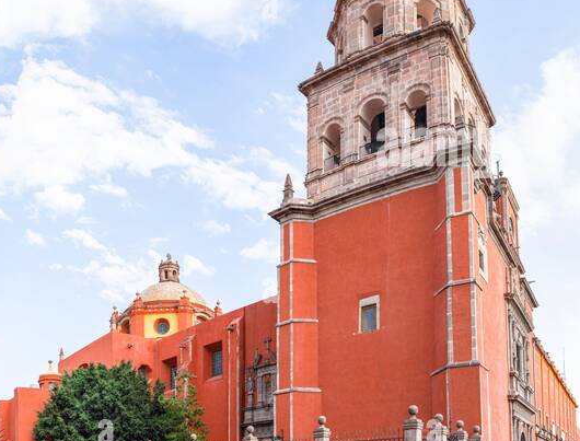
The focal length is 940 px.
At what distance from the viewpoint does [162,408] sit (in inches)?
1586

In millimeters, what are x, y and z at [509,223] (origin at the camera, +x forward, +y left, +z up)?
(40512, -9626, -148)

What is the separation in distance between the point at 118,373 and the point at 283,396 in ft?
34.1

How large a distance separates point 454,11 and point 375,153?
6.66 metres

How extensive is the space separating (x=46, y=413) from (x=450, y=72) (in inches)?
873

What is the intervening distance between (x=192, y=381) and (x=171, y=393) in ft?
7.81

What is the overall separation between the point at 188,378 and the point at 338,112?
44.7 ft

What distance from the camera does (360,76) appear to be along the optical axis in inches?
1342

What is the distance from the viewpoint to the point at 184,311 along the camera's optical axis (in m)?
52.4

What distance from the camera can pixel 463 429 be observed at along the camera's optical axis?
25588mm

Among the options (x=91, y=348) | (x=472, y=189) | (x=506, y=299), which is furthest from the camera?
(x=91, y=348)

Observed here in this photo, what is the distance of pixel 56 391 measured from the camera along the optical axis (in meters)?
40.9

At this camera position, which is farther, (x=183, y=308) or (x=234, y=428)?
(x=183, y=308)

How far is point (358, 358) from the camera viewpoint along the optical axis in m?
31.6

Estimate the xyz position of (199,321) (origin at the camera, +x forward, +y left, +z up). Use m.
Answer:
(51.85, 4.70, -5.37)

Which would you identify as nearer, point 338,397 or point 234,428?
point 338,397

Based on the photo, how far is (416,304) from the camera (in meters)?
30.3

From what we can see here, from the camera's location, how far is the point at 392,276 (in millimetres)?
31283

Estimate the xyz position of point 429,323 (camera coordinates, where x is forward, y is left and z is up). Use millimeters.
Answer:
(29746, -4445, -3280)

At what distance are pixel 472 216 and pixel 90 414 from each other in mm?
18540

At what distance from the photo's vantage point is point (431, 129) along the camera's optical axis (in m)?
31.5

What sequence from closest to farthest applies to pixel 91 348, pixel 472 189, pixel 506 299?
pixel 472 189 → pixel 506 299 → pixel 91 348

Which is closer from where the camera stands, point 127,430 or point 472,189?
point 472,189
